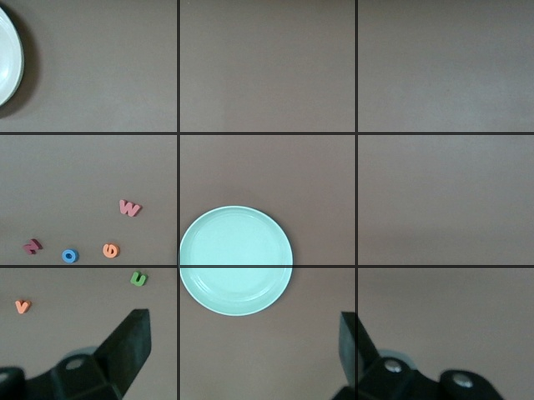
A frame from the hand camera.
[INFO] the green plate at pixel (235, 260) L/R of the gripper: Left.
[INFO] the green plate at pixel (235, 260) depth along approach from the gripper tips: 0.407 meters.
